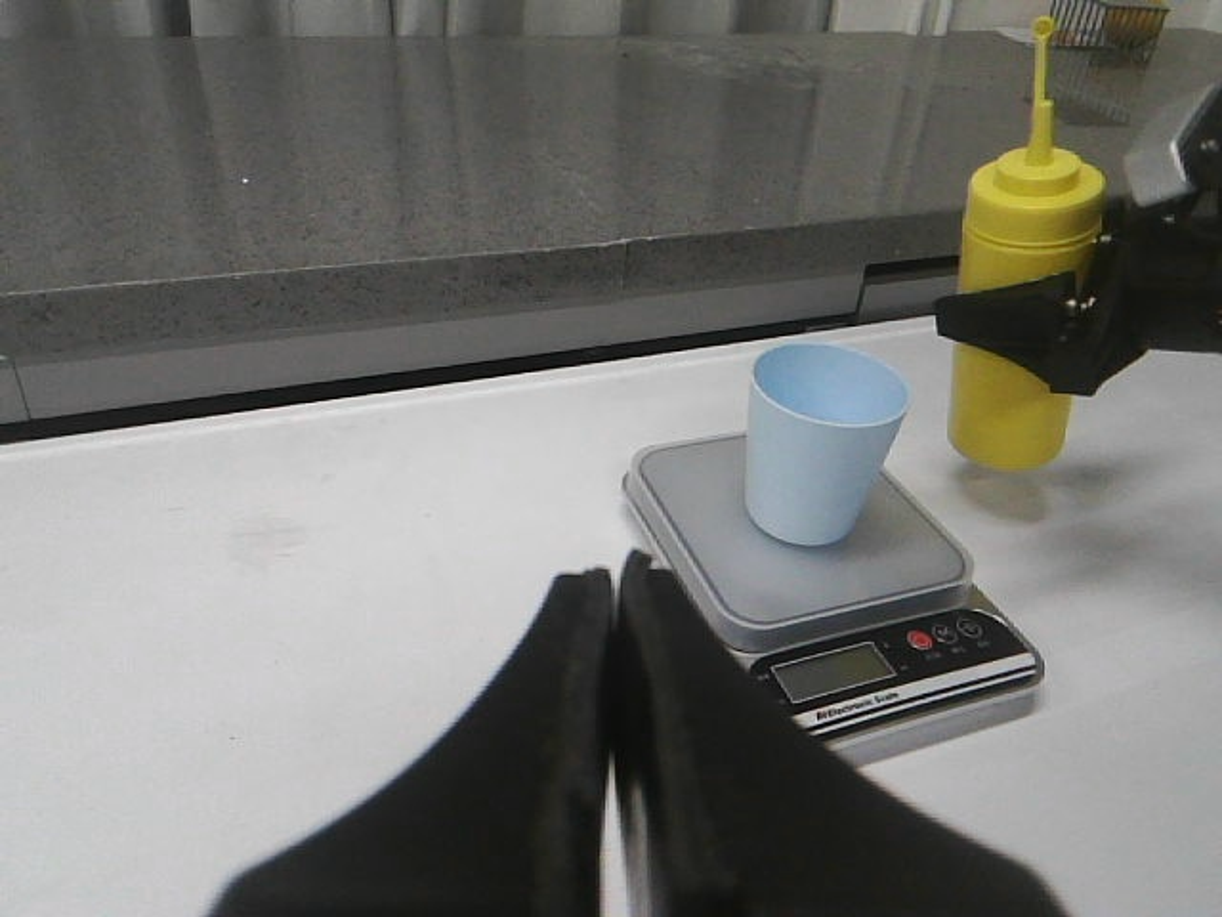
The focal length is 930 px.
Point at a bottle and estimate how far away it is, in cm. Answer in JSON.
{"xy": [1033, 218], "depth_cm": 43.6}
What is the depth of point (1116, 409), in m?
0.675
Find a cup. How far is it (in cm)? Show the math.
Location: (829, 405)
Endpoints: (809, 546), (835, 347)
Apparent size = sqrt((835 - 809)^2 + (546 - 347)^2) = 201 px
Real size ≈ 10.1 cm
Distance from the camera = focal length * real size / apparent size = 930 * 10.1 / 201 = 46.7 cm
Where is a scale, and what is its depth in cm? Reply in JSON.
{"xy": [867, 631], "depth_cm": 45.0}
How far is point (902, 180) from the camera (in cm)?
78.0
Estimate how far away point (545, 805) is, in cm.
6.9
